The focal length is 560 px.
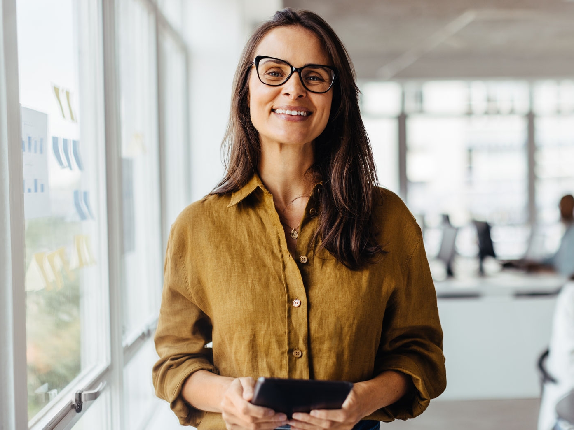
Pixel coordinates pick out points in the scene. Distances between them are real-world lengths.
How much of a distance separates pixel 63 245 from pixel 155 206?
1387 millimetres

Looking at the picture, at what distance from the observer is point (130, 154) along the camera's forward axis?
2471 mm

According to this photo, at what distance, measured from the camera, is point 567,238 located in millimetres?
5113

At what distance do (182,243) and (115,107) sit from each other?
3.25ft

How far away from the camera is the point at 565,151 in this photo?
8.82 meters

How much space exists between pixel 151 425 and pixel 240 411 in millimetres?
1809

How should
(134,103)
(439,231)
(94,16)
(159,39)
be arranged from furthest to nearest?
(439,231) → (159,39) → (134,103) → (94,16)

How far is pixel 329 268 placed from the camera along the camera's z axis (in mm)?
1164

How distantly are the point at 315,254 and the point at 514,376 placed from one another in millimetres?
4018

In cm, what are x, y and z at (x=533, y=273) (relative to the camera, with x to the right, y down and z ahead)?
(258, 62, 586)

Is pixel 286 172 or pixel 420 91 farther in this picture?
pixel 420 91

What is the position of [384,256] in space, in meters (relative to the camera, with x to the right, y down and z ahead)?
(0.20, 0.09, 1.18)

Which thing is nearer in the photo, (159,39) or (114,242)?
(114,242)

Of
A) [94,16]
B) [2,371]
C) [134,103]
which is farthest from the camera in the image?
[134,103]

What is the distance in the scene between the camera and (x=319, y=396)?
971 millimetres

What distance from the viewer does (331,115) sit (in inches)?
49.8

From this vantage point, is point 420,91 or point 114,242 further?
point 420,91

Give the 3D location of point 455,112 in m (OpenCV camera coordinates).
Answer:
(2.66, -1.62, 8.86)

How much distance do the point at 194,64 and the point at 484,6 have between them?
10.8 feet

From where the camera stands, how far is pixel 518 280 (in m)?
5.49

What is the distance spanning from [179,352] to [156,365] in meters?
0.08

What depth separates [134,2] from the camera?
8.23ft

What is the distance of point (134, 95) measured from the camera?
8.22 ft
